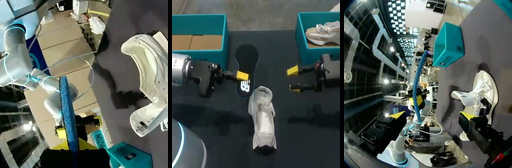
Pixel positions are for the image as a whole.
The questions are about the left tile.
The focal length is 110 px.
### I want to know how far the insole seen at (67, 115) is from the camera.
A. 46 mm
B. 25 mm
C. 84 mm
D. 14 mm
C

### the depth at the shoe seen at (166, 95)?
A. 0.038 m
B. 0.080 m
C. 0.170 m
C

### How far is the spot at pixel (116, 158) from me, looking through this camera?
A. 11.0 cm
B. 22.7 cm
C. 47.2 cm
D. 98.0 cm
C

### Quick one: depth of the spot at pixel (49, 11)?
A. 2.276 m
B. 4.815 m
A

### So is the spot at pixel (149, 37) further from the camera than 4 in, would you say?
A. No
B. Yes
B

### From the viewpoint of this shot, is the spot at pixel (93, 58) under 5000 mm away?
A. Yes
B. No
A

